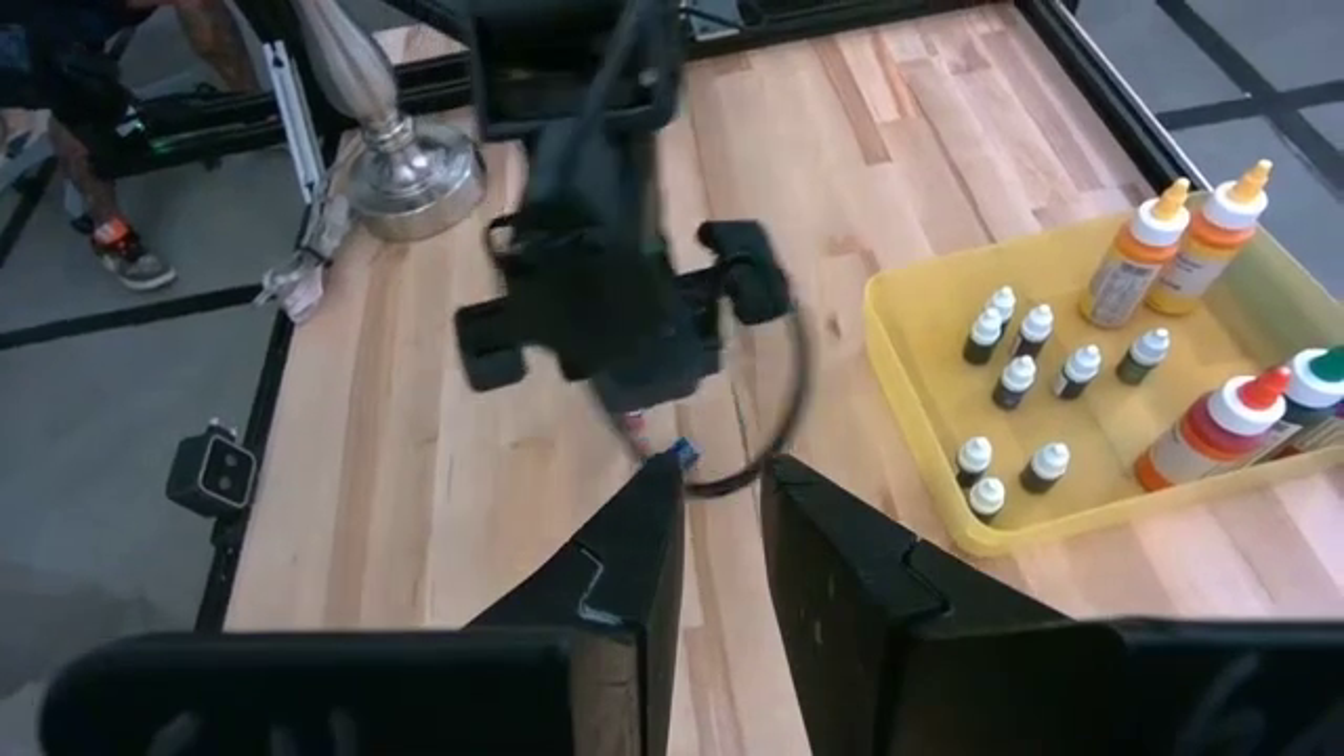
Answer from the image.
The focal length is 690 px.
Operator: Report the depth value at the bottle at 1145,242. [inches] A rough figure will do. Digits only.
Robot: 16
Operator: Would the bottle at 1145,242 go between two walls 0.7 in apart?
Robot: No
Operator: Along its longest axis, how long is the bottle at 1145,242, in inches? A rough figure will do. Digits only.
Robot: 4
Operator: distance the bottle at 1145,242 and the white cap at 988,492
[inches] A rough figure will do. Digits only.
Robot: 7
